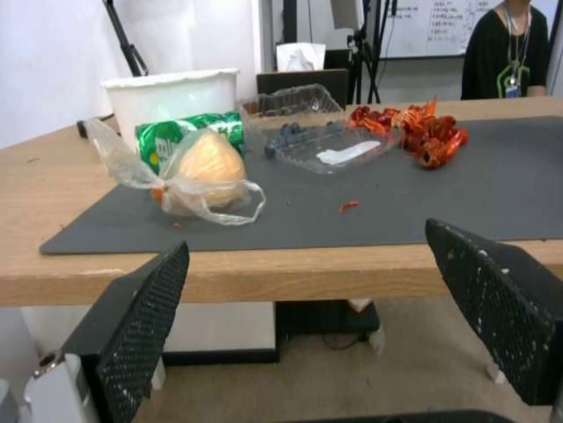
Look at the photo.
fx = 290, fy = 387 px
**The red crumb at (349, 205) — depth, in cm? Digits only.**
30.0

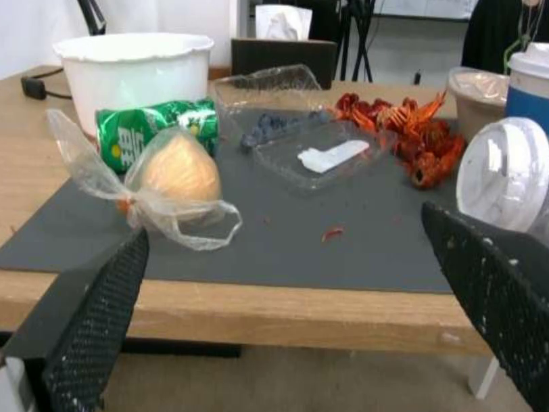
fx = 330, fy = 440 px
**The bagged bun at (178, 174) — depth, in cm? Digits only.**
29.6

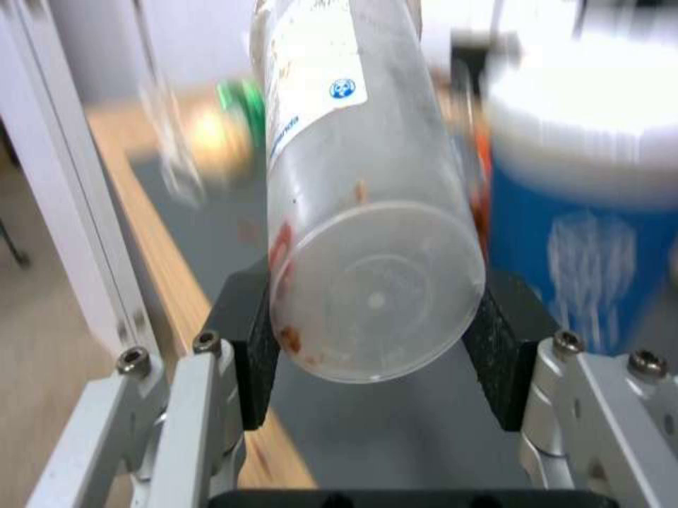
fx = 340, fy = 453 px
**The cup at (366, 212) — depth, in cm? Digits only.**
8.7

